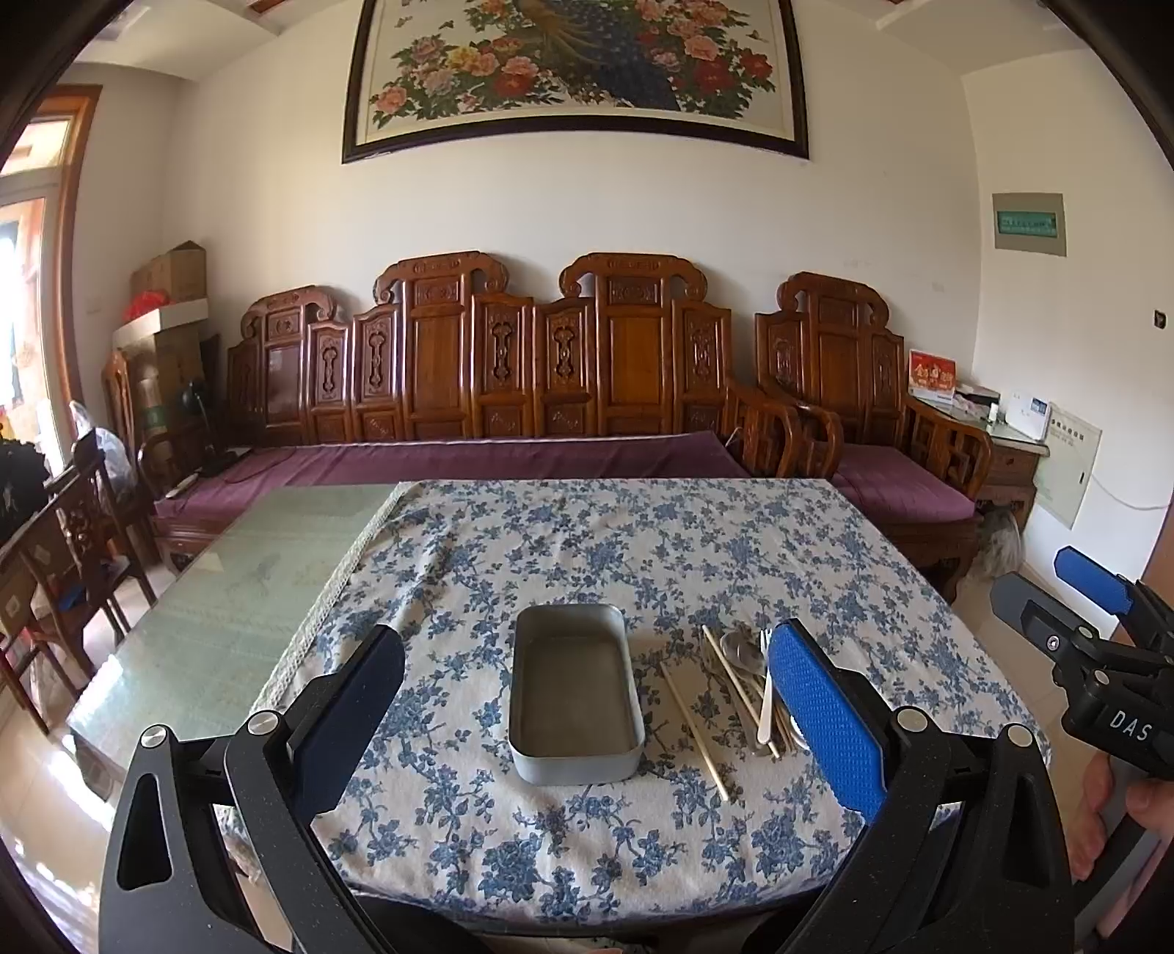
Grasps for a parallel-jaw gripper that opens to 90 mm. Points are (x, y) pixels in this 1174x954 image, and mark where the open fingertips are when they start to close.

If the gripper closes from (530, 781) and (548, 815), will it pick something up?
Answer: No

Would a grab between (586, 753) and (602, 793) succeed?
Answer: Yes

